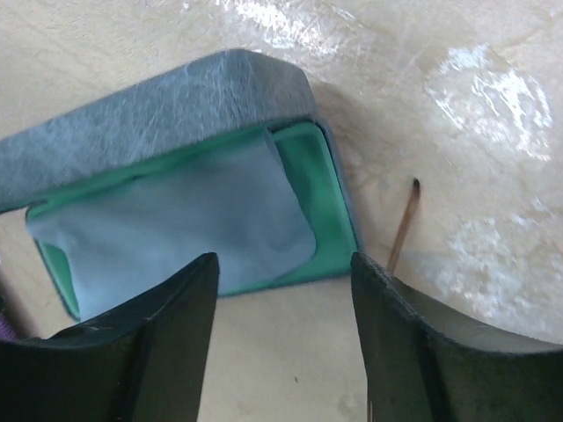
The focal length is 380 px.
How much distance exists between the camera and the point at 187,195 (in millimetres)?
162

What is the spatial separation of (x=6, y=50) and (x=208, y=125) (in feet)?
0.563

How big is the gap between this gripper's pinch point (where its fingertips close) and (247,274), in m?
0.029

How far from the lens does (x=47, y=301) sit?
23.1cm

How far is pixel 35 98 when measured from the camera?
19.3cm

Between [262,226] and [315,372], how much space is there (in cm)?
8.6

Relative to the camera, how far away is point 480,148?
0.478 feet

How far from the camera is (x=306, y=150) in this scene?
0.483ft

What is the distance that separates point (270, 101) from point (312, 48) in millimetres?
79

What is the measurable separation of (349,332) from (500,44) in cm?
13.6

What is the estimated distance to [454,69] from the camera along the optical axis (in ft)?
0.463

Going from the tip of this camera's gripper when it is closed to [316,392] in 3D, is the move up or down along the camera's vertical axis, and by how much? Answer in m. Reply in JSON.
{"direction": "down", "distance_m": 0.067}

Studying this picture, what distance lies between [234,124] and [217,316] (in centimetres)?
14.2

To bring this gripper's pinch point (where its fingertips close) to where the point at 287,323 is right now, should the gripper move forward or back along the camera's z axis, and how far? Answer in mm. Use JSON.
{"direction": "forward", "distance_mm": 43}

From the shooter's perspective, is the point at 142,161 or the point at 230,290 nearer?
the point at 142,161

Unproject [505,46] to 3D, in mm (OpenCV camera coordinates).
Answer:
(80, -59, 135)

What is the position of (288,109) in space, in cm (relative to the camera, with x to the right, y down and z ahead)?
(0.2, -2.6, 9.7)

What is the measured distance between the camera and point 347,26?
0.481ft

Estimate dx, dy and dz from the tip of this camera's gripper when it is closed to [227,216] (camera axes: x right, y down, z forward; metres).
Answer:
(-0.024, -0.026, 0.018)

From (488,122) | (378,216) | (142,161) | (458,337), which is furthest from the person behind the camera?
(378,216)

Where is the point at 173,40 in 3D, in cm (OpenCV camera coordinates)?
(-4.7, -7.4, 16.6)

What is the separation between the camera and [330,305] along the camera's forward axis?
0.595 ft

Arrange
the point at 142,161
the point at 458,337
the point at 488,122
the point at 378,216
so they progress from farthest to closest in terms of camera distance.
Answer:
the point at 378,216, the point at 488,122, the point at 142,161, the point at 458,337

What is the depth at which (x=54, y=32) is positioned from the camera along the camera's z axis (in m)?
0.180

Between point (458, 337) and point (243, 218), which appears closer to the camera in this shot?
point (458, 337)

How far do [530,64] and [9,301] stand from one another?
30.2cm

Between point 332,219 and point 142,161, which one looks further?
point 332,219
